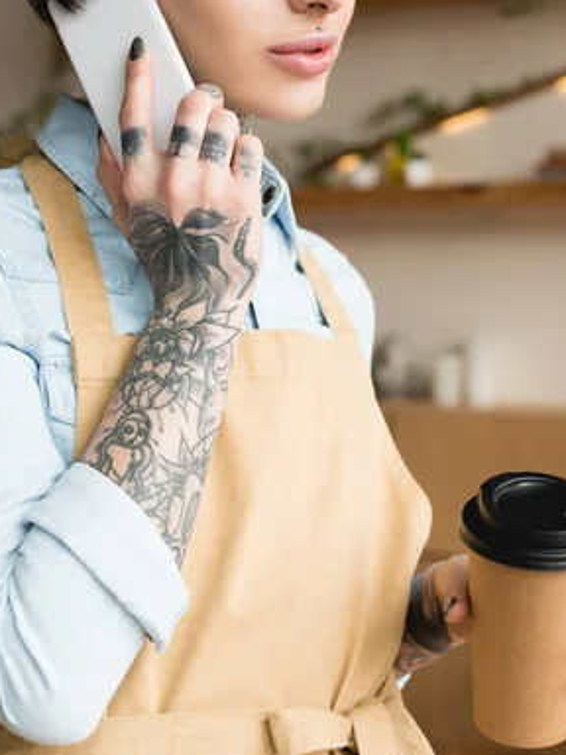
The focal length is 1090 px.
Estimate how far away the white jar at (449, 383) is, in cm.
312.9
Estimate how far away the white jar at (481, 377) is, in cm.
309.6
